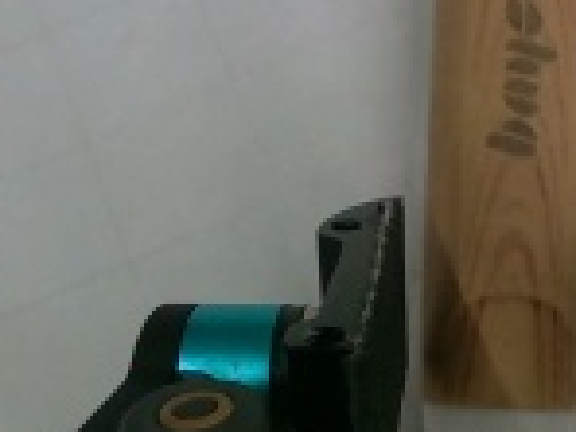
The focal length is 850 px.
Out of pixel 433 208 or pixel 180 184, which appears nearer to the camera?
pixel 433 208

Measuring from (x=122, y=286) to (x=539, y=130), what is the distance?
0.064 m

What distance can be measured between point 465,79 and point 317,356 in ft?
0.170

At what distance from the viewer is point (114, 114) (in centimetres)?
13.5

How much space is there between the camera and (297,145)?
0.420ft

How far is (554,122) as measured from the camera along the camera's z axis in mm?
105

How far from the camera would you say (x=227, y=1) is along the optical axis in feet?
0.444

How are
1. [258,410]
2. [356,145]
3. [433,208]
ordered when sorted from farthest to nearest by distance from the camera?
1. [356,145]
2. [433,208]
3. [258,410]

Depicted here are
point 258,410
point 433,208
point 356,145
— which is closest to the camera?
point 258,410

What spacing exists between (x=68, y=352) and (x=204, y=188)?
3.0 cm

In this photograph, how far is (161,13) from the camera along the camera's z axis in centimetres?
13.7

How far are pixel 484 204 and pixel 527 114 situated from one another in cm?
1.3

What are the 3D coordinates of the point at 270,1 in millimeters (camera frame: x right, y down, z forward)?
(-2, -33, 134)

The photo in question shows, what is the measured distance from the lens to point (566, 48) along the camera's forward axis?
4.18 inches

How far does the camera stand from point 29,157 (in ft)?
0.450

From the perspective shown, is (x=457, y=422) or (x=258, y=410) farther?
(x=457, y=422)

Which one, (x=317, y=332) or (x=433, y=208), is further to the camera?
(x=433, y=208)

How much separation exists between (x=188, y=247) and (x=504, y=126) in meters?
0.050

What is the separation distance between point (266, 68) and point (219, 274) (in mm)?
32

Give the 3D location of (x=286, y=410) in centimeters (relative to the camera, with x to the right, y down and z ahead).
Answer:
(0.0, 1.7, 7.4)

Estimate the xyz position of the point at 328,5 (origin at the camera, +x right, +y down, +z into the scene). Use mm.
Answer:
(7, -32, 131)

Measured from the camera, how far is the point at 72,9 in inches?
5.53

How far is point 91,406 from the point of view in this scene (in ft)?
0.417
